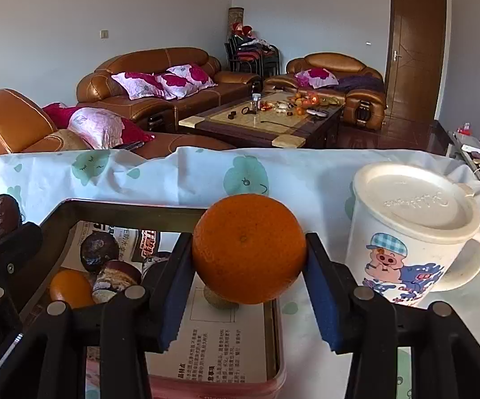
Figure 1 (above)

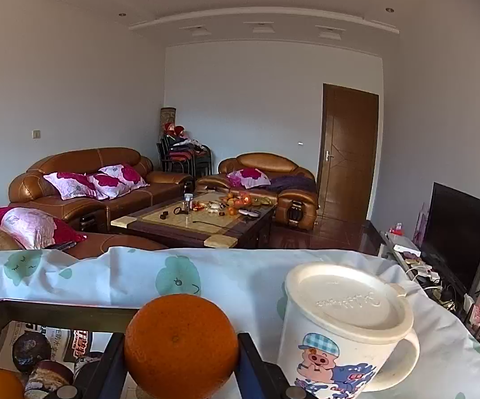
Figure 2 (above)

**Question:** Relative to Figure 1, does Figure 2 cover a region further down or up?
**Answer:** up

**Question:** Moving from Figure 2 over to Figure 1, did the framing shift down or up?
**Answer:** down

